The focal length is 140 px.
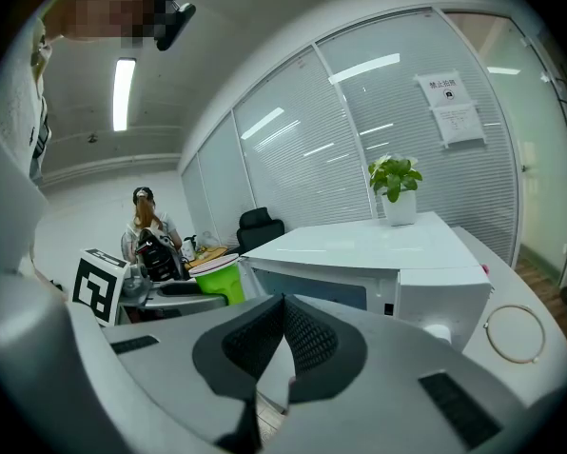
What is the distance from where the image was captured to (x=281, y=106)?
1.067m

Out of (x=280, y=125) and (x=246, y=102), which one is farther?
(x=246, y=102)

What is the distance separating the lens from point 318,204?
116.7 centimetres

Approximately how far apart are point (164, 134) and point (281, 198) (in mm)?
3422

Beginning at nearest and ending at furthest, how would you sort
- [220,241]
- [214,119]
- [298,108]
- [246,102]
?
1. [298,108]
2. [246,102]
3. [214,119]
4. [220,241]

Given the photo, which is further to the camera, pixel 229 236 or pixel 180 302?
pixel 229 236

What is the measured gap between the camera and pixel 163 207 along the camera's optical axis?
8.687 feet

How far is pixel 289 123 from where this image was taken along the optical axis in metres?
1.081

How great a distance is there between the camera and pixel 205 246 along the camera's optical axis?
2.882 metres

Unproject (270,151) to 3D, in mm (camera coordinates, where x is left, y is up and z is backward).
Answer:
(124, 727, -1283)

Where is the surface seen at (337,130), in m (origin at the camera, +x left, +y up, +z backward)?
(-0.397, 0.704, -0.894)

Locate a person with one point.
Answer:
[147,225]

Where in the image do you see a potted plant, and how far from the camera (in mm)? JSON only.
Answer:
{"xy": [394, 190], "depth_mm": 218}

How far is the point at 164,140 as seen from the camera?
2468 millimetres

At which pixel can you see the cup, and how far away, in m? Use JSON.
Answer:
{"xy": [219, 277], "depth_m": 0.173}

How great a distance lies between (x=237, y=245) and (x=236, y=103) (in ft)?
6.242

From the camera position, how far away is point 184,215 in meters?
2.959

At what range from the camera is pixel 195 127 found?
1.948 m

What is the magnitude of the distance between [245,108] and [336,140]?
1.123 m

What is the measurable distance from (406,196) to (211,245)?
3.005 m
